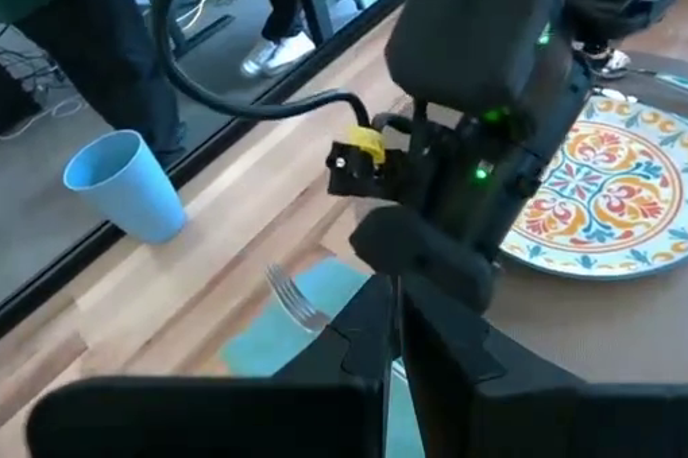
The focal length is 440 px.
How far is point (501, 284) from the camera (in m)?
0.34
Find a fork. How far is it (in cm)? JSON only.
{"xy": [306, 315], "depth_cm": 35.1}
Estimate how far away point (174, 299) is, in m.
0.40
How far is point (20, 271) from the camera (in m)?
1.75
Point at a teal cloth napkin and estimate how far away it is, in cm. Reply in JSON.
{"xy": [274, 338], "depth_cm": 34.8}
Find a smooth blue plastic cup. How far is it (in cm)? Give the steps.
Pixel: (151, 217)
Edge pixels: (86, 147), (184, 224)
Size in pixels = √((184 - 86)² + (224 - 147)²) = 125 px
True size ≈ 12.3 cm
Distance = focal length × true size / size in pixels = 440 × 12.3 / 125 = 43.3 cm
